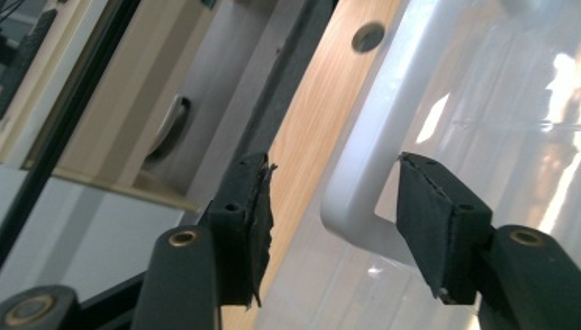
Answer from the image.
Q: Could you check if the surface at (x=128, y=266) is closer to the camera than 0.6 m?
(A) No
(B) Yes
A: A
Q: Estimate depth: the surface at (x=28, y=116).
(A) 1.06 m
(B) 0.55 m
A: A
Q: What's the camera's distance to the surface at (x=3, y=35)?
(A) 0.96 m
(B) 1.57 m
A: B
Q: Could you estimate how far the surface at (x=166, y=143) is from the camera?
(A) 0.88 m
(B) 1.93 m
(C) 0.40 m
A: B
Q: How far away does the surface at (x=60, y=165) sit from the point where this was shot?
(A) 1.17 m
(B) 1.82 m
A: A
Q: Tell me the distance from the viewpoint to the surface at (x=181, y=104).
(A) 1.33 m
(B) 0.92 m
(C) 2.81 m
(D) 1.94 m
A: D
